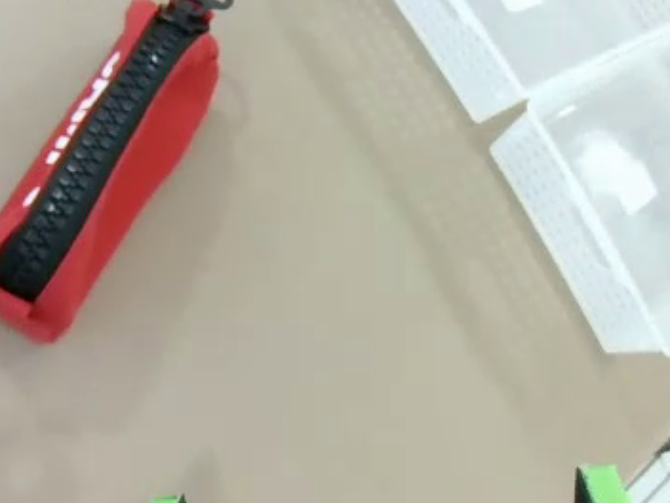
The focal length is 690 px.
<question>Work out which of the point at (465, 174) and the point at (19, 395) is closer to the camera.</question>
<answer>The point at (19, 395).</answer>
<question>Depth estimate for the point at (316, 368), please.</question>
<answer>Approximately 446 mm.</answer>
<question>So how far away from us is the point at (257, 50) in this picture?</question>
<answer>Approximately 491 mm.</answer>
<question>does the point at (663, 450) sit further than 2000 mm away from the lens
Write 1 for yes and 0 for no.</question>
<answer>0</answer>
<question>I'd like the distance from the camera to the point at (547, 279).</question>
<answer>Approximately 528 mm.</answer>
